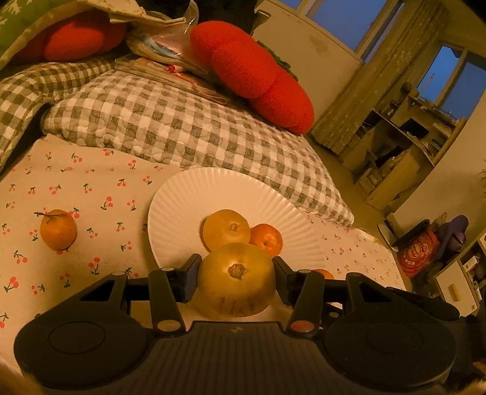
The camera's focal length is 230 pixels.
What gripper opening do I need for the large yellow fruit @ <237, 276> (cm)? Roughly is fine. 4 cm
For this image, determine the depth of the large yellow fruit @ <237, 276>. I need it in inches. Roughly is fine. 5 in
